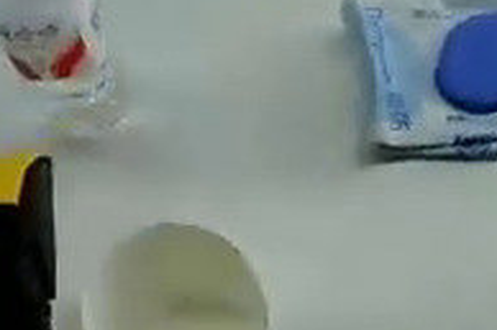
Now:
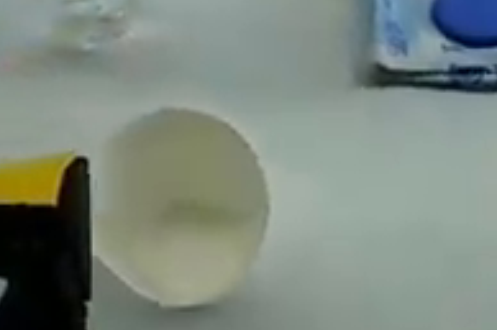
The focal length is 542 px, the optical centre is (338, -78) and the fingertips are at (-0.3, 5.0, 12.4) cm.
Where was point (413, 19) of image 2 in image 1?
[416, 88]
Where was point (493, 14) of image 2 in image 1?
out of view
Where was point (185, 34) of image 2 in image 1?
[183, 117]
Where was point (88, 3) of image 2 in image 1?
[79, 96]
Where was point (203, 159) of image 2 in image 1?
[201, 274]
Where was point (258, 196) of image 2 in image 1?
[257, 308]
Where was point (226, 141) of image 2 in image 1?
[223, 255]
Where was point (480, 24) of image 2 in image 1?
[486, 88]
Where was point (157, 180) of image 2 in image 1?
[157, 294]
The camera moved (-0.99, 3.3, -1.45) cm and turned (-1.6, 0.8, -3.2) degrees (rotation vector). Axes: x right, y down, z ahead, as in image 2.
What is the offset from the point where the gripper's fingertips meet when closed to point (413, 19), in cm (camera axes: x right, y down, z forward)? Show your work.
Same point in image 1: (416, 88)
Lens distortion: too large to triangulate
Depth by eye ≈ 32.7 cm
Right of the camera ≈ 4.7 cm
Down from the camera ≈ 6.0 cm
Offset = (right, down, depth) - fingertips = (4.7, 6.0, 32.7) - (-0.3, 5.0, 12.4) = (5.0, 1.0, 20.3) cm
Would the fingertips close on that exact spot? no
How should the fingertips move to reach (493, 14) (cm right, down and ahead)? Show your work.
Same point in image 1: out of view, so can't triangulate
Depth by eye ≈ 33.5 cm
Right of the camera ≈ 10.0 cm
Down from the camera ≈ 5.9 cm
Offset = (right, down, depth) - fingertips = (10.0, 5.9, 33.5) - (-0.3, 5.0, 12.4) = (10.3, 0.9, 21.1) cm
Would the fingertips close on that exact spot? no
